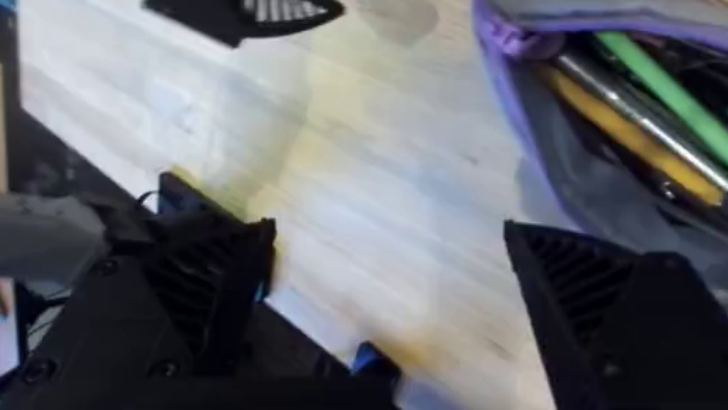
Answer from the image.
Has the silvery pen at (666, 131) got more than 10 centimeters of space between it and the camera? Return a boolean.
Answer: True
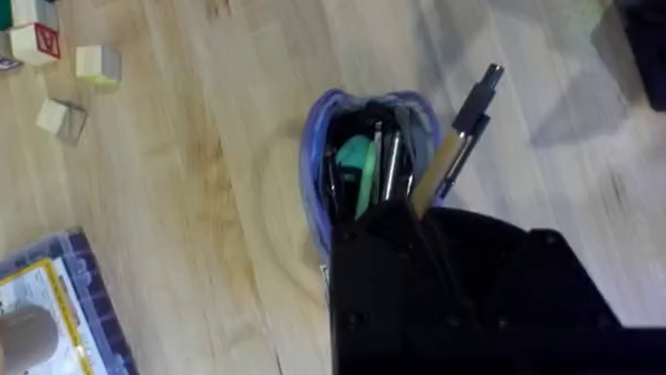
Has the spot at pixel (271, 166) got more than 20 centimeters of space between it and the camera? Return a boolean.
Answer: True
